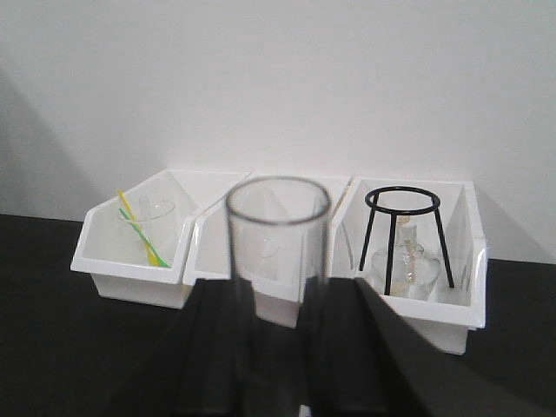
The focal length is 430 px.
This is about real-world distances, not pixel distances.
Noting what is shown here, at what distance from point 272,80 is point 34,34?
16.55 inches

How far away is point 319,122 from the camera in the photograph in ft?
2.004

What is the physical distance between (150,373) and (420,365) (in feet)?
0.159

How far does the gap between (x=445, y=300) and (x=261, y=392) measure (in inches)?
18.53

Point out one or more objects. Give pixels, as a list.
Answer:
- tripod (401, 209)
- clear test tube (276, 235)

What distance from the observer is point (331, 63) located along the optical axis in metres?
0.578

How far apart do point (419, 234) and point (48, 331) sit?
450 millimetres

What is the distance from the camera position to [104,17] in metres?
0.663

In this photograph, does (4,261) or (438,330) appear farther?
(4,261)

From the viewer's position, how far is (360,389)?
0.250 ft

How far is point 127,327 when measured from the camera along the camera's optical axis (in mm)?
504

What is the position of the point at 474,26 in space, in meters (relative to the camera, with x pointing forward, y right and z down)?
(0.511, 0.231, -0.198)

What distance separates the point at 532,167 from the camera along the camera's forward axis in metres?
0.544

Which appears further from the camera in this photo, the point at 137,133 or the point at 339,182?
the point at 137,133

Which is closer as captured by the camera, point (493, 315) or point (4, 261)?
point (493, 315)

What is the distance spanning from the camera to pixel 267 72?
0.610 meters

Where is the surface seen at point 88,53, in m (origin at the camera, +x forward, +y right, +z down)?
(0.694, -0.305, -0.226)

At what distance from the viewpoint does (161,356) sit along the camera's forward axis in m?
0.084
